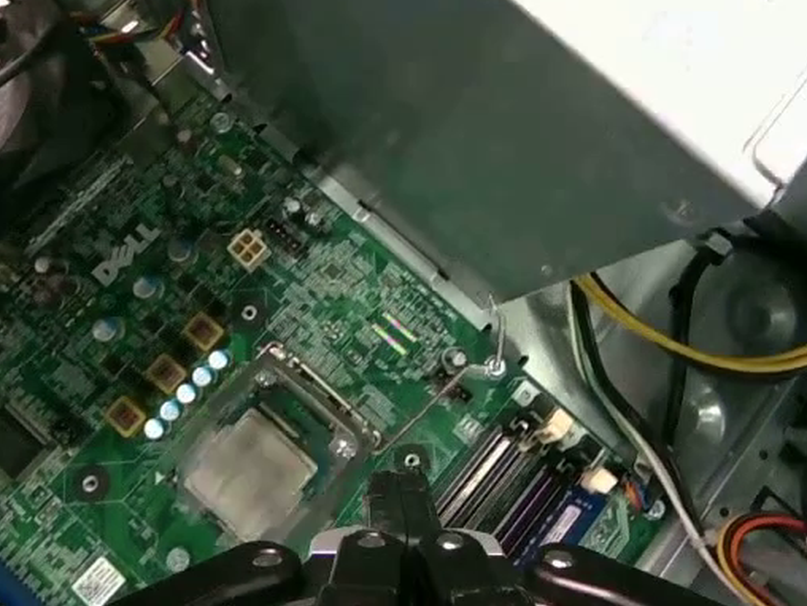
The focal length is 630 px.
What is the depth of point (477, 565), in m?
0.101
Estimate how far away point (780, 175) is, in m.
0.089
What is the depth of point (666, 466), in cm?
21.2
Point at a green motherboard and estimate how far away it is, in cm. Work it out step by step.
Location: (188, 256)
Edge pixels: (24, 584), (354, 223)
Size in the image = sqrt((354 - 24)^2 + (584 - 223)^2) = 489 px
Real size: about 16.0 cm
Depth = focal length * real size / size in the image = 630 * 16.0 / 489 = 20.6 cm
